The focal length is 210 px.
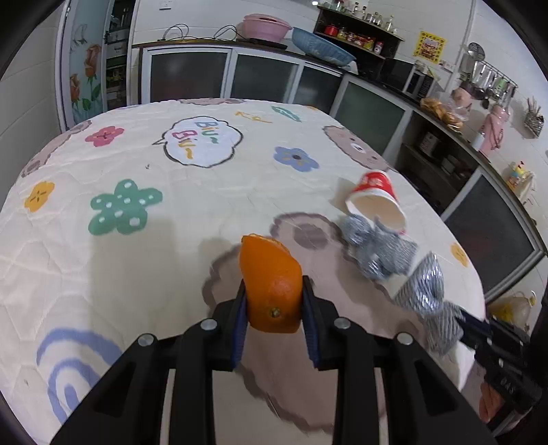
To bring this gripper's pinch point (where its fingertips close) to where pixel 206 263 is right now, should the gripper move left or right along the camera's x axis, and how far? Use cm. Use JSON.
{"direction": "left", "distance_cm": 5.9}

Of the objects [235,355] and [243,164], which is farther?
[243,164]

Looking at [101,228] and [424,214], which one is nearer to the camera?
[101,228]

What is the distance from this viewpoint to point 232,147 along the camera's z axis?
12.69 inches

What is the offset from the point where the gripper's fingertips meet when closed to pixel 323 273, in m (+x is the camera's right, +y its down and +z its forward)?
(0.049, 0.005, 0.071)

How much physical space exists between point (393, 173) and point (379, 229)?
1.085 feet

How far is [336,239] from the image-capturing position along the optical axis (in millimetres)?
238

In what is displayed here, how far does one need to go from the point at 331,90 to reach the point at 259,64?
64.9cm

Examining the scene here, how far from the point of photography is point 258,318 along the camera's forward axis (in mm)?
101

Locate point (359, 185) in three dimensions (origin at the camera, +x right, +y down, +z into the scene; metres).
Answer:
(0.120, -0.067, 0.273)

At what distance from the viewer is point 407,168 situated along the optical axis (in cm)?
141.1

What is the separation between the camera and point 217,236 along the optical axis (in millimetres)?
201

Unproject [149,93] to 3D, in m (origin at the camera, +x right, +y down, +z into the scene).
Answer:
(-0.672, -0.756, 0.807)

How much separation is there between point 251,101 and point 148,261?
0.539m

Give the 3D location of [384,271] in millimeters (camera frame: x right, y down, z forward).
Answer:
(117, 41, 197)

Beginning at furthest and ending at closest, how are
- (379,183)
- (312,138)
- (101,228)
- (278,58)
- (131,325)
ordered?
(278,58) > (312,138) > (379,183) > (101,228) > (131,325)

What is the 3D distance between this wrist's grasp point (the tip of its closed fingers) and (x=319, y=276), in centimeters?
8.2

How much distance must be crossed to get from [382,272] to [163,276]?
211 millimetres

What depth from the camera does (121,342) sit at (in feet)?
0.367

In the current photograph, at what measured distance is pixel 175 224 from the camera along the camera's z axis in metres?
0.197

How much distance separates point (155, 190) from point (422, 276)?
28.5 centimetres

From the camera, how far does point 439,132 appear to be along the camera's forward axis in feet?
3.174

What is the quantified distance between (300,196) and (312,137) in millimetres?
237

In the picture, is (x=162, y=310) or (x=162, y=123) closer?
(x=162, y=310)

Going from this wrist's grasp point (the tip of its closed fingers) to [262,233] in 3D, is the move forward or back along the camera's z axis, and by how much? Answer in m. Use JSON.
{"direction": "forward", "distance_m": 0.087}

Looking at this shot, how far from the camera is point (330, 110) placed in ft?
4.807

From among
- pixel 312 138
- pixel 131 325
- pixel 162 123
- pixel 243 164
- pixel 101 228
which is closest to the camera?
pixel 131 325
